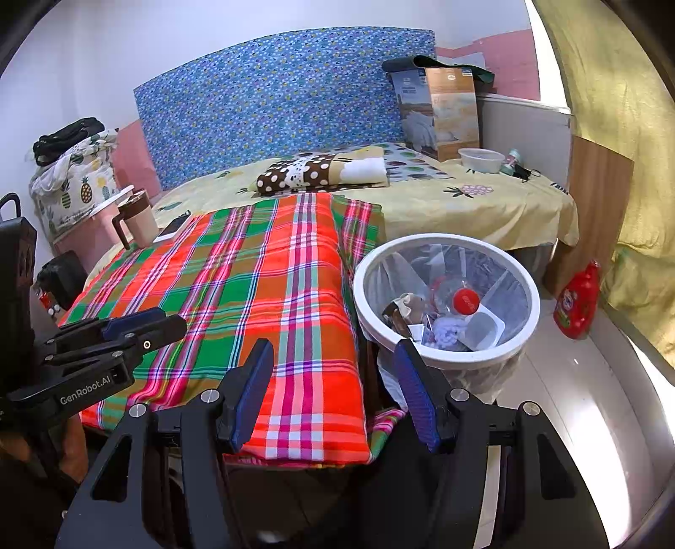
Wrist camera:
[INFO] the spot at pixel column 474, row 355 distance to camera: 8 inches
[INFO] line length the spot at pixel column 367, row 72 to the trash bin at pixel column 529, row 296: 60 inches
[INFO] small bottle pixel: column 511, row 160
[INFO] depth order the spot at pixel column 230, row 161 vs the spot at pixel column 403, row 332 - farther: The spot at pixel column 230, row 161
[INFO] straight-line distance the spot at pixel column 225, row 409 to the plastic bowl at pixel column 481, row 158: 47 inches
